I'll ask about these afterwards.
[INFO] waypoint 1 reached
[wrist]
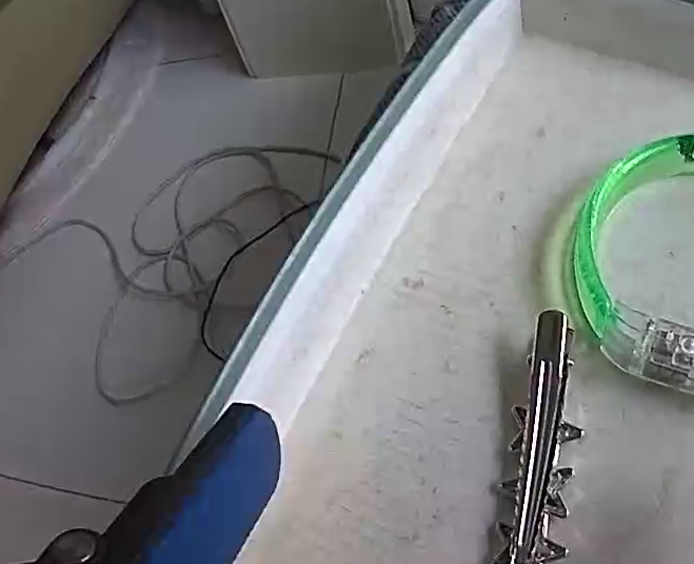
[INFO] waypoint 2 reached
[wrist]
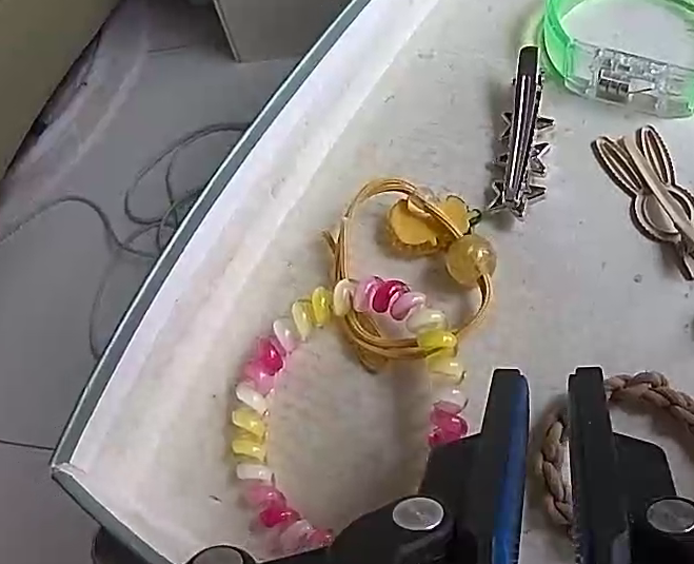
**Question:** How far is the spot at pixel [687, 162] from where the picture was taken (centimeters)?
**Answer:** ~17.8 cm

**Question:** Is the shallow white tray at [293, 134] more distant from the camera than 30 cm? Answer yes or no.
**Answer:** No

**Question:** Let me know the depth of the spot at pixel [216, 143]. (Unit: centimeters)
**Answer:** ~101.7 cm

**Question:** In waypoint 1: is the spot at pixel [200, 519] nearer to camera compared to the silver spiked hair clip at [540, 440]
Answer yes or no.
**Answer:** Yes

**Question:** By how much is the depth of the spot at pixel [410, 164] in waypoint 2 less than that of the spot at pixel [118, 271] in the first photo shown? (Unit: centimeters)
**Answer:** 73.7 cm

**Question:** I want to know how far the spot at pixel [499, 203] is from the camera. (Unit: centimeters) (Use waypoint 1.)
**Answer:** ~18.1 cm

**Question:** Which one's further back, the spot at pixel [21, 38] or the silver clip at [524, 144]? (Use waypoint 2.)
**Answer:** The spot at pixel [21, 38]

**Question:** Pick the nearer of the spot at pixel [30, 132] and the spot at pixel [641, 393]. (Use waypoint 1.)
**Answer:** The spot at pixel [641, 393]

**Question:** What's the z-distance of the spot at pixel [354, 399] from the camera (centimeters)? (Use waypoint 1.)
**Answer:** ~16.6 cm

